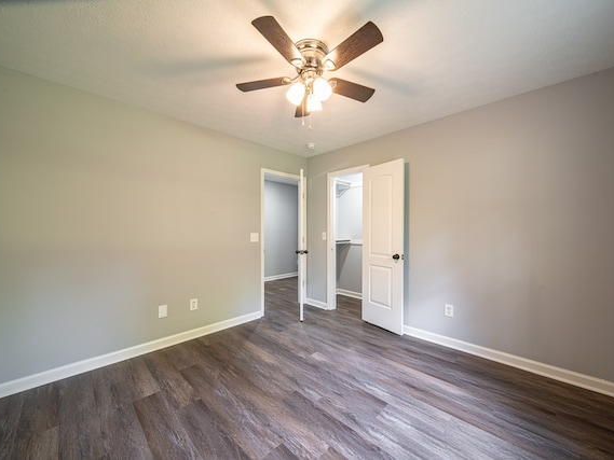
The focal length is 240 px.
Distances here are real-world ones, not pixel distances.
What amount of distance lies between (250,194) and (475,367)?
3127mm

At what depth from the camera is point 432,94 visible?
2173 mm

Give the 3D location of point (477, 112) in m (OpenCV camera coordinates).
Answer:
(1.70, -1.17, 2.39)

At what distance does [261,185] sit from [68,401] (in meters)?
2.74

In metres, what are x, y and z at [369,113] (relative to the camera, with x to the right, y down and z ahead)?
(0.67, -1.23, 2.56)

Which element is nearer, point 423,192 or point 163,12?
point 163,12

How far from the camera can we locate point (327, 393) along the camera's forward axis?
1.88 m

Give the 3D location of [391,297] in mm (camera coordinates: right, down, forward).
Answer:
(1041, 836, 2977)

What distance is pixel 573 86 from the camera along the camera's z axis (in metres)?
1.91

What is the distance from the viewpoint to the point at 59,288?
2124 mm

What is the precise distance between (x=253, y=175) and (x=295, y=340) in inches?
86.7

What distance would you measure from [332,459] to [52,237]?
2650mm

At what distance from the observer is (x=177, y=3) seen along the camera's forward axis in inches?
53.6

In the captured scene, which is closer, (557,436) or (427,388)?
(557,436)

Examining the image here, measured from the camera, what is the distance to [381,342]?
108 inches

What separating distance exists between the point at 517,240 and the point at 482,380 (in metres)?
1.26

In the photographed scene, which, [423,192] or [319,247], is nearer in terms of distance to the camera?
[423,192]

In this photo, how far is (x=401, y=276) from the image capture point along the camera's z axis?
286cm

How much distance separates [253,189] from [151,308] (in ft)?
5.99

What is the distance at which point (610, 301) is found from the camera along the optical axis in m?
1.78

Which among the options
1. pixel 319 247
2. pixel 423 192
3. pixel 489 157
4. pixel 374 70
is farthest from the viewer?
pixel 319 247

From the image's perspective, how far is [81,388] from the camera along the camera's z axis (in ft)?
6.52

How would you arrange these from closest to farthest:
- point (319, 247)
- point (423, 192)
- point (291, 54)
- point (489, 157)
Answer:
1. point (291, 54)
2. point (489, 157)
3. point (423, 192)
4. point (319, 247)
